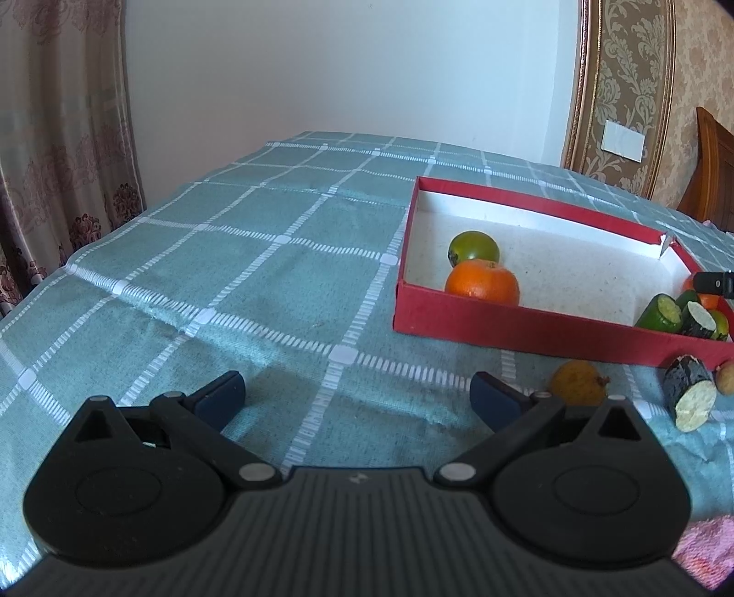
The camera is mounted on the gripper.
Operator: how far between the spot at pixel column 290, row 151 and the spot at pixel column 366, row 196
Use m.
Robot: I get 0.244 m.
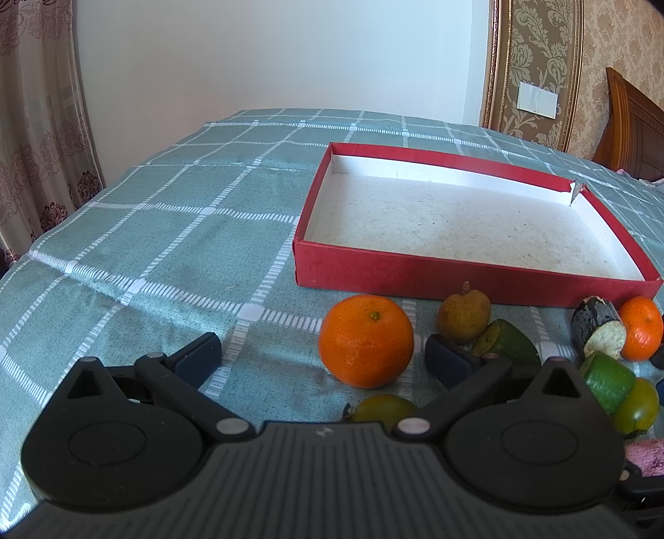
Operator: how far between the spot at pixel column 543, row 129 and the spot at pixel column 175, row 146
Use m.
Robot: I get 1.041 m.
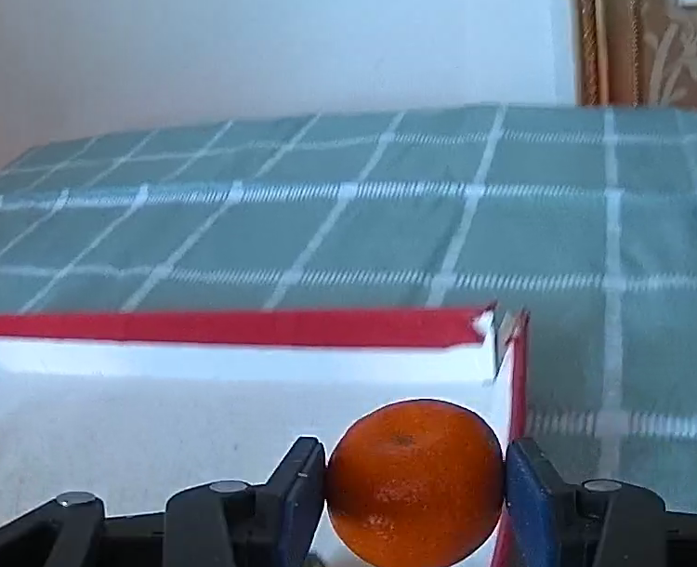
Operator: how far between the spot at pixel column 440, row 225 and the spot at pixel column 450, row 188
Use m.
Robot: I get 0.048 m.
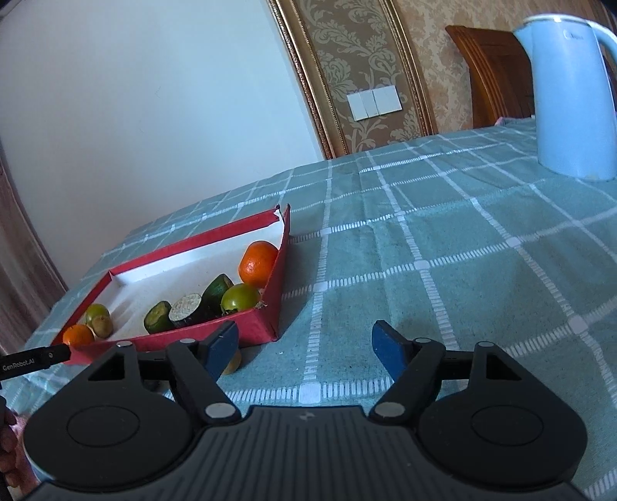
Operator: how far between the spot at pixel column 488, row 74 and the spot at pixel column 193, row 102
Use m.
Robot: I get 1.051 m.
